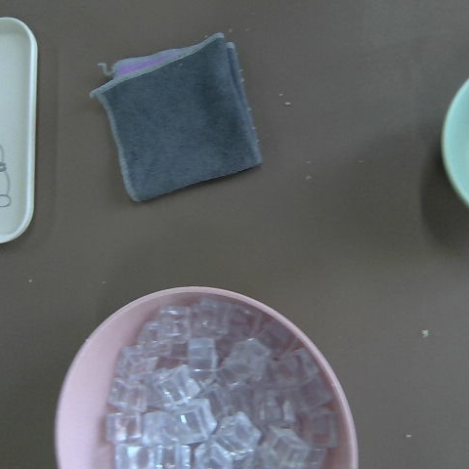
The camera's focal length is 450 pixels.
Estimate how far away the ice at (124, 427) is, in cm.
34.4
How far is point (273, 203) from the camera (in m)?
0.391
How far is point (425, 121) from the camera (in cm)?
37.4
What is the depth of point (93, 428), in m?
0.333
